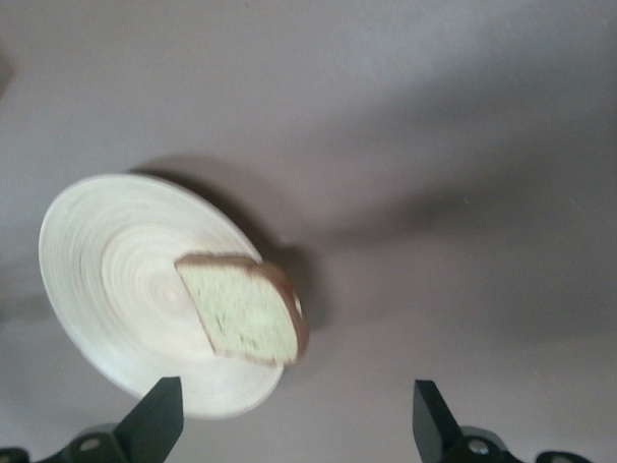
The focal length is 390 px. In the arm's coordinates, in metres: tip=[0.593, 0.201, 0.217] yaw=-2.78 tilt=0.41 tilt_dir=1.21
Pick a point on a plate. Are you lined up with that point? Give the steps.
Plate: at (116, 231)
Spot straight below the gripper: (379, 216)
Gap right in the picture ≈ -0.280 m
Gap up in the picture ≈ -0.033 m
Picture right, in the arm's axes = (cos(yaw), sin(yaw)) = (cos(-2.78), sin(-2.78)) = (-0.935, -0.354)
Picture up, in the arm's axes = (-sin(yaw), cos(yaw)) = (0.354, -0.935)
Move = gap right × picture right + gap up × picture up = -0.280 × (-0.935, -0.354) + (-0.033) × (0.354, -0.935) = (0.250, 0.130) m
Target = tip + move = (0.593, 0.201) + (0.250, 0.130) = (0.843, 0.331) m
Length of the move = √(0.250² + 0.130²) = 0.282 m
Lined up (within 0.02 m)? 0.282 ≥ 0.02, so no
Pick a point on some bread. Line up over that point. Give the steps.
Bread: at (245, 299)
Spot straight below the gripper: (379, 216)
Gap right in the picture ≈ -0.116 m
Gap up in the picture ≈ -0.076 m
Picture right, in the arm's axes = (cos(yaw), sin(yaw)) = (cos(-2.78), sin(-2.78)) = (-0.935, -0.354)
Picture up, in the arm's axes = (-sin(yaw), cos(yaw)) = (0.354, -0.935)
Move = gap right × picture right + gap up × picture up = -0.116 × (-0.935, -0.354) + (-0.076) × (0.354, -0.935) = (0.082, 0.112) m
Target = tip + move = (0.593, 0.201) + (0.082, 0.112) = (0.675, 0.313) m
Length of the move = √(0.082² + 0.112²) = 0.139 m
Already lined up (within 0.02 m)? 0.139 ≥ 0.02, so no
